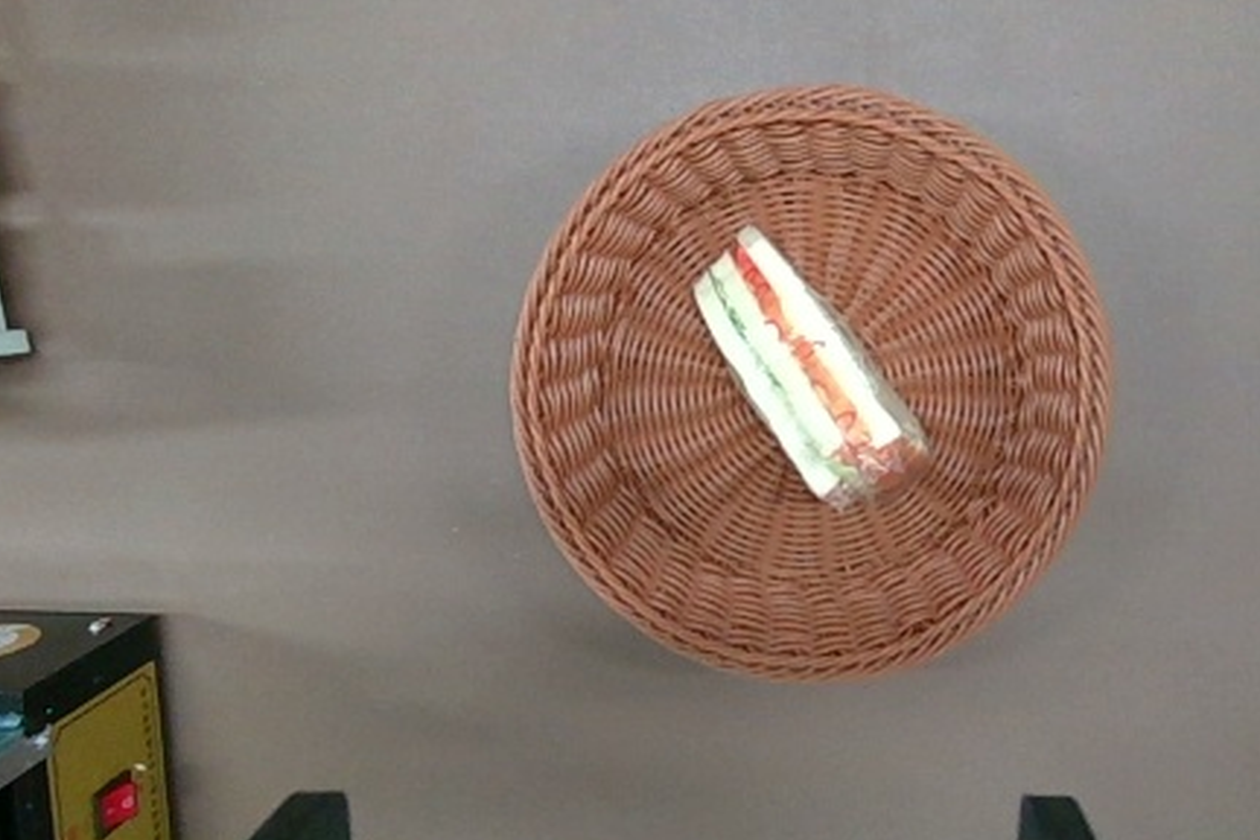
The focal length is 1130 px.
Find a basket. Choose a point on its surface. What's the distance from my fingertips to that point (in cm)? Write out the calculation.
Where the fingertips would meet: at (693, 812), depth ≈ 16.3 cm
Basket: at (622, 494), depth ≈ 60.4 cm
Ahead = object depth − fingertip depth = 60.4 − 16.3 = 44.1 cm
Right of the fingertips ≈ -7.1 cm
Down from the fingertips ≈ -2.9 cm
Straight-line distance = √(ahead² + right² + down²) = √(44.1² + (-7.1)² + (-2.9)²) = 44.8 cm
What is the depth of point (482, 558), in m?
0.628
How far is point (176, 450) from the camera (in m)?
0.620
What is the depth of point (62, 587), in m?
0.634
